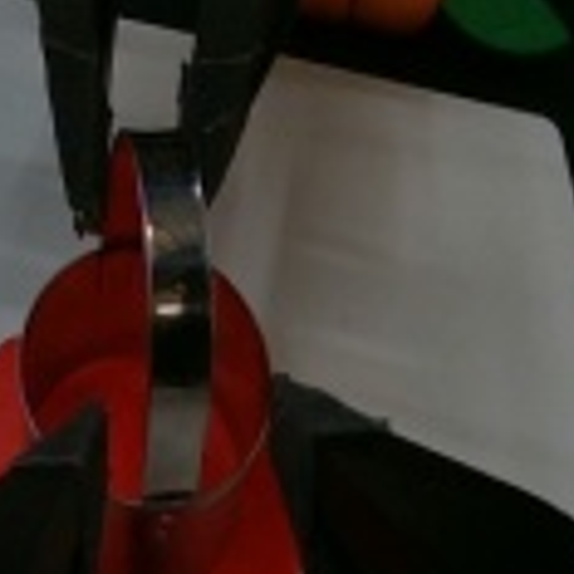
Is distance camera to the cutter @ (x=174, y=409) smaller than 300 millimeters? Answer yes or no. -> yes
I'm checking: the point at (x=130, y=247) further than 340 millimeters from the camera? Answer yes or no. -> no
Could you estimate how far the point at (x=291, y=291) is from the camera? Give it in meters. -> ~0.249 meters
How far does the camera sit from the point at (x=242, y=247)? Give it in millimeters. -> ~255 millimeters
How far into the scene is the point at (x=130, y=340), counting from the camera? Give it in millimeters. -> ~195 millimeters
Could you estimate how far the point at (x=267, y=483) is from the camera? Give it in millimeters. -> ~197 millimeters
